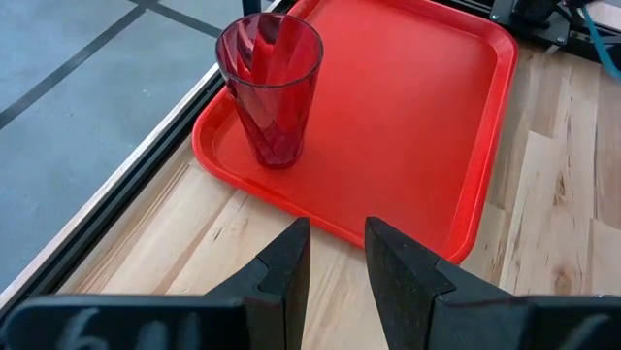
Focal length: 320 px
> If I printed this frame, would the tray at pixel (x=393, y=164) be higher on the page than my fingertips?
yes
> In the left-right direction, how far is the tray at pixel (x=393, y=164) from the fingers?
right by 9.2 centimeters
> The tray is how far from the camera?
around 40.3 centimeters
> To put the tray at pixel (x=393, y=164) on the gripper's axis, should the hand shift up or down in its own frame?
down
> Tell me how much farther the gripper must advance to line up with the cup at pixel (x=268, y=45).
around 22.9 centimeters
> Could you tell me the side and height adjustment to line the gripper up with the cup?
left by 5.4 centimeters, up by 7.2 centimeters
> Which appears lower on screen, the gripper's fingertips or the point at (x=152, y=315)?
the point at (x=152, y=315)
